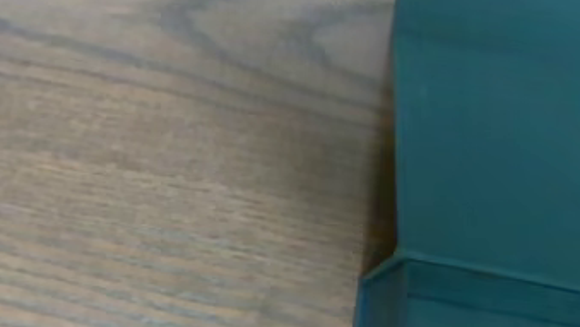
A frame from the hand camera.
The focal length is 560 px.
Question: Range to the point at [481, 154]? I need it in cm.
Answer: Looks like 30 cm.

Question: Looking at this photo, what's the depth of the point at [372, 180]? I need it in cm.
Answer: Its depth is about 35 cm.

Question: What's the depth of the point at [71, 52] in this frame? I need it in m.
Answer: 0.36 m or so.

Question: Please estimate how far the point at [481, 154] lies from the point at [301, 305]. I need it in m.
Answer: Somewhere around 0.13 m.

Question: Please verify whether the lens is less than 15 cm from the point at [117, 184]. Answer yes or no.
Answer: no

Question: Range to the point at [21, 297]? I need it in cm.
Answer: Around 30 cm.

